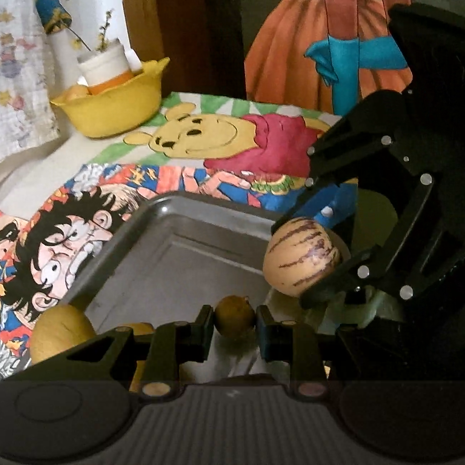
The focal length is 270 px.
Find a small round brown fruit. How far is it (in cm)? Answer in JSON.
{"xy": [234, 318], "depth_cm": 15.0}
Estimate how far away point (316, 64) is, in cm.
51.4
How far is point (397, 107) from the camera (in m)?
0.134
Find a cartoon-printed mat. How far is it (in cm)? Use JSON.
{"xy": [53, 229], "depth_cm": 26.2}
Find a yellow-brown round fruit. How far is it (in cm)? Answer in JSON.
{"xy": [62, 333], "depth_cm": 13.4}
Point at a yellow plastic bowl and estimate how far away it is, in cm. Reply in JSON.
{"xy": [114, 107], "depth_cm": 34.0}
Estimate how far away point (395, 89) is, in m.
0.478
